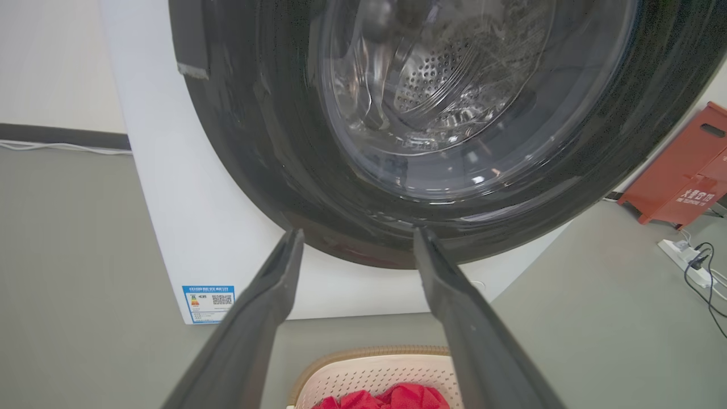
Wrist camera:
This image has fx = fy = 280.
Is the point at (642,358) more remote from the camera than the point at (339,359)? yes
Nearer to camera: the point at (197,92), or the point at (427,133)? I'd say the point at (197,92).
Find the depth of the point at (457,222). It's about 33.9 centimetres away.
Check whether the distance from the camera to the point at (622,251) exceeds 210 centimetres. no
